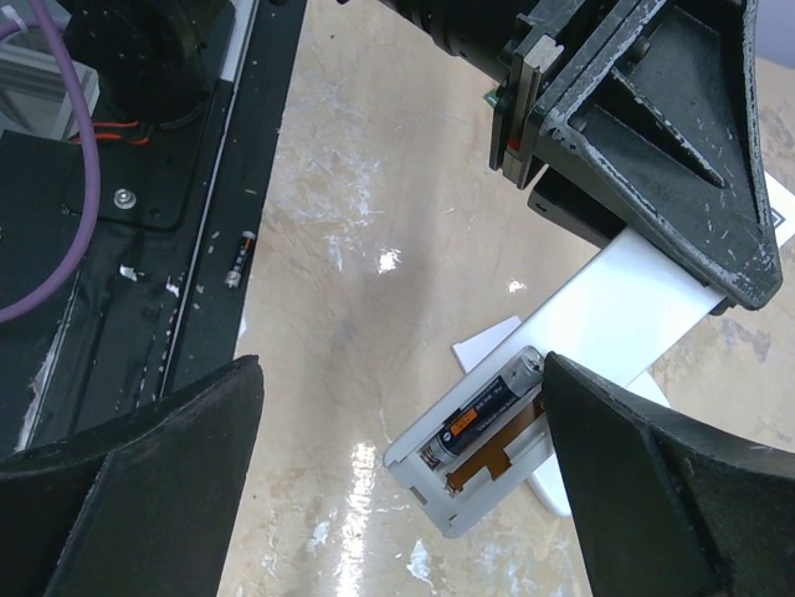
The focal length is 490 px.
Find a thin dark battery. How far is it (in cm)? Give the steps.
Position in the image: (244, 254)
Edges: (230, 288), (252, 231)
Apparent size = √((252 − 230)² + (288 − 231)²) = 61 px
Real size ≈ 4.5 cm
Depth = focal length × real size ÷ apparent size = 490 × 4.5 ÷ 61 = 36.1 cm
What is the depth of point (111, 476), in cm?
7.2
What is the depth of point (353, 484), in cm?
32.1
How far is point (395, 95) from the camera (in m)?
0.41
